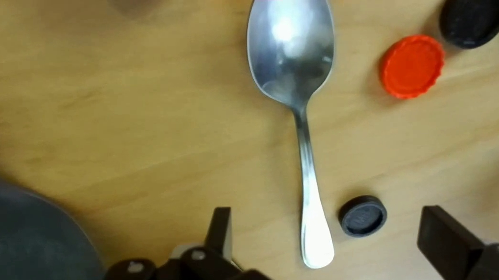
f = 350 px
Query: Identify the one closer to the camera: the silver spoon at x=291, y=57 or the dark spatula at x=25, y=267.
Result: the silver spoon
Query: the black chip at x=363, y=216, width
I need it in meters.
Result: 0.031 m
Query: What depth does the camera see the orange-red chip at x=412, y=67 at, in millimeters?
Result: 182 mm
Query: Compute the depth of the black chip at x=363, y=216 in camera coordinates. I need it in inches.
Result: 9.2 in
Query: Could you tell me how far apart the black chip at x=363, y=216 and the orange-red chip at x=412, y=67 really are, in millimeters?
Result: 99 mm
